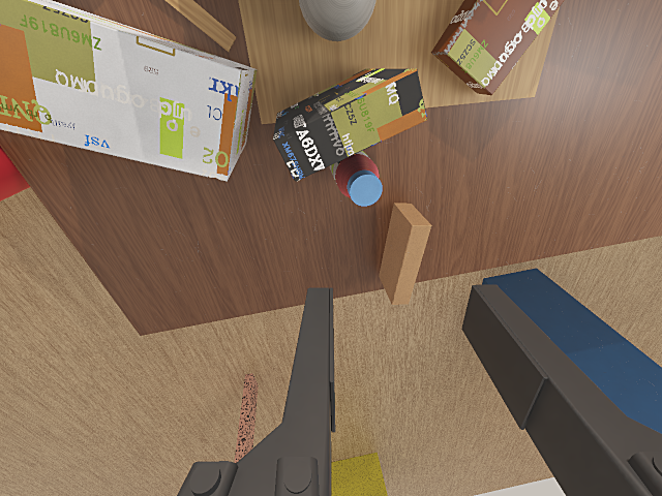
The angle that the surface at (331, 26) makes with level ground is 53°.
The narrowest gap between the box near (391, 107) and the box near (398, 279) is 0.129 m.
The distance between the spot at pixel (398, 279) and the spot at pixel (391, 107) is 0.232 m.
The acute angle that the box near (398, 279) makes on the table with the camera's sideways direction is 85°.
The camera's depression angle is 57°.
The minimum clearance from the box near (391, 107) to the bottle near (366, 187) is 0.022 m.
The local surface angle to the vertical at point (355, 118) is 90°.
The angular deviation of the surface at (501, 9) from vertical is 90°.
